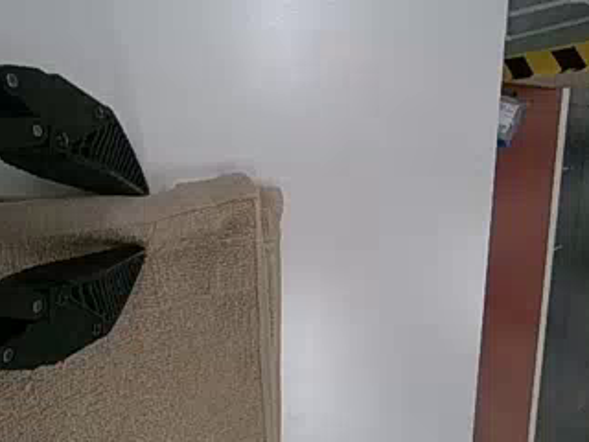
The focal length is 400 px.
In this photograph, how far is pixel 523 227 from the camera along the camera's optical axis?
2.199 metres

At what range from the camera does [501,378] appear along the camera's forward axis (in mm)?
2295

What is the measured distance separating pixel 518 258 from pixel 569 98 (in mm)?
965

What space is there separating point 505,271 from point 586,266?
1128 mm

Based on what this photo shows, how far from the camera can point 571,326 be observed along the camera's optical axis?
9.251 ft

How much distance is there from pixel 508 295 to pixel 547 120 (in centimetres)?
96.0

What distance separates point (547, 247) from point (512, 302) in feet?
1.482

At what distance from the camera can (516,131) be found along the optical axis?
6.626 ft

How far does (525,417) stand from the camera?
8.419ft

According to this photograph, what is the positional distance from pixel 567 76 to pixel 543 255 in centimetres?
100.5

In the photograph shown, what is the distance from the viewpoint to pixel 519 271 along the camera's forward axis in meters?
2.250

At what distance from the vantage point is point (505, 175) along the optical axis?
6.595ft

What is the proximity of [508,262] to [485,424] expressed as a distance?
91.0 cm

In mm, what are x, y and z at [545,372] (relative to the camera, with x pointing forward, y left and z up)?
(2665, -1617, -982)

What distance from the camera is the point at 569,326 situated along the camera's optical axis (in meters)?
2.804

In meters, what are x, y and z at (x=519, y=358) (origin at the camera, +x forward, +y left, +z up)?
(2.400, -1.311, -0.801)

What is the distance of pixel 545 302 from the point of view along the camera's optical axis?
2.515m

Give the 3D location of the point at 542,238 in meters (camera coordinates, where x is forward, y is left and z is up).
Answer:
(2.361, -1.412, -0.100)
